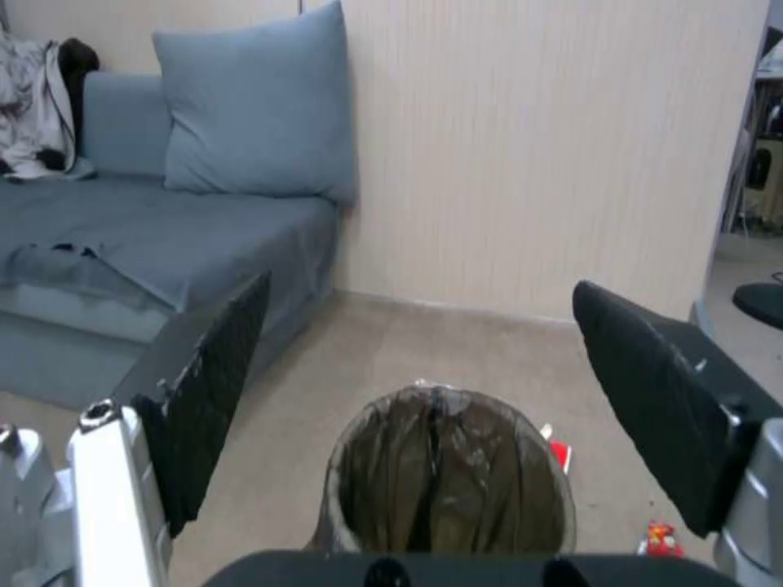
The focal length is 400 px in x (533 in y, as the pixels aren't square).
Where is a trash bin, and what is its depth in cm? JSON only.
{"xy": [383, 489], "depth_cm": 51.2}
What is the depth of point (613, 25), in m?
1.117
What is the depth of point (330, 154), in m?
1.302
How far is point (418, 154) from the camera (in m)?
1.340
